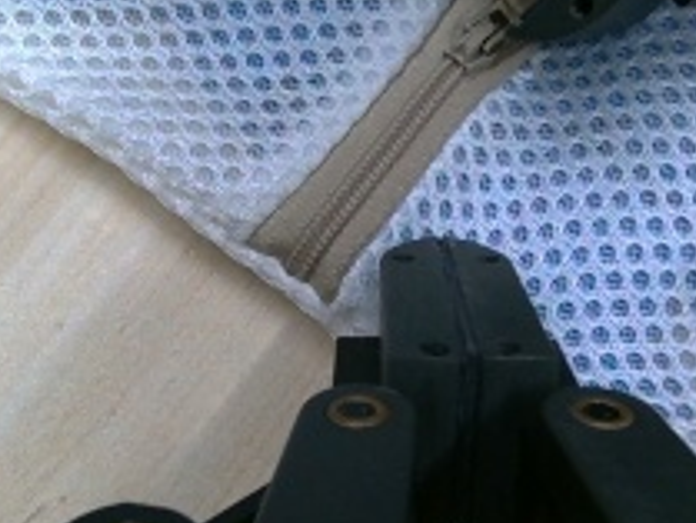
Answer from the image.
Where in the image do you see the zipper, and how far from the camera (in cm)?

[384, 168], 11.6 centimeters

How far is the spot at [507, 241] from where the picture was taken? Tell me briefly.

Close to 10.3 centimeters.

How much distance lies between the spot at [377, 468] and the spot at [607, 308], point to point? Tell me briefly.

Roughly 5.4 centimeters.

